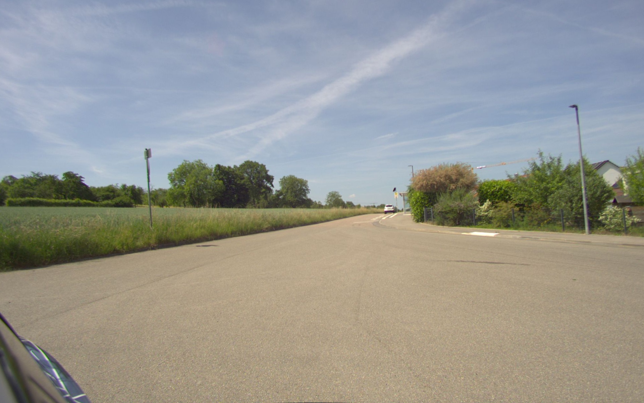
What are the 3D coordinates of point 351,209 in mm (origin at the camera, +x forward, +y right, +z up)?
(57570, 5946, -1561)

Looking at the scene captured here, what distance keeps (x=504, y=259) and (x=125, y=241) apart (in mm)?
11795

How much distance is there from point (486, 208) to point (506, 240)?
6.80 meters

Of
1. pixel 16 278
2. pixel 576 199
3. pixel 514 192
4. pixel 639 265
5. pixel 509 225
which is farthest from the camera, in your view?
pixel 514 192

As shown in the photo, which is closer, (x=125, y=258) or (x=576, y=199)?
(x=125, y=258)

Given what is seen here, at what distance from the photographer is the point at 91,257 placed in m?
9.69

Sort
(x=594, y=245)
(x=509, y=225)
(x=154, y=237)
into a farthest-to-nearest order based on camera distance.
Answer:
(x=509, y=225)
(x=594, y=245)
(x=154, y=237)

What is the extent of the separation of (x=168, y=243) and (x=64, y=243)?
3.71 m

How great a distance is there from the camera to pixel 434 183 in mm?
25150

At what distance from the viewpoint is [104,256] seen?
32.7ft

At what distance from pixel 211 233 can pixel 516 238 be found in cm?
1477

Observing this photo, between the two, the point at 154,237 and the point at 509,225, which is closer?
the point at 154,237

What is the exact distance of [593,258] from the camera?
32.0ft

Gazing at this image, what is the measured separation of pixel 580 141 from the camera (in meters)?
15.9

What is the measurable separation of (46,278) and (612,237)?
20.0m

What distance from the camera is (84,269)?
8.17 m

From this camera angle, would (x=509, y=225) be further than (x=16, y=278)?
Yes

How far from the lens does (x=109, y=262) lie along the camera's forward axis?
920cm

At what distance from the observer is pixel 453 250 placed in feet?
38.6

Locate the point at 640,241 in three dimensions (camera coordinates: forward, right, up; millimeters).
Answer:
(13099, 12672, -1579)

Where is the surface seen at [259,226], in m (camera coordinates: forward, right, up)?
(20.88, -3.59, -1.60)

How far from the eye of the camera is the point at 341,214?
45.4 m

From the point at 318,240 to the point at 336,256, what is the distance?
525 cm
